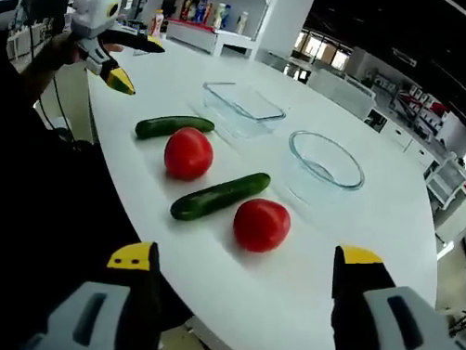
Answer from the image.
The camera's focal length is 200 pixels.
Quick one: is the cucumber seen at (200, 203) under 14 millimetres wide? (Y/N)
N
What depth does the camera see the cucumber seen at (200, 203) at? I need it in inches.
It's about 8.8 inches away.
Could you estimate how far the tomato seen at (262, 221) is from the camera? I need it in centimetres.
Maybe 20.3 centimetres.
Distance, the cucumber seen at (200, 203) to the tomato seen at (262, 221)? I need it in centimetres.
Looks like 7.5 centimetres.
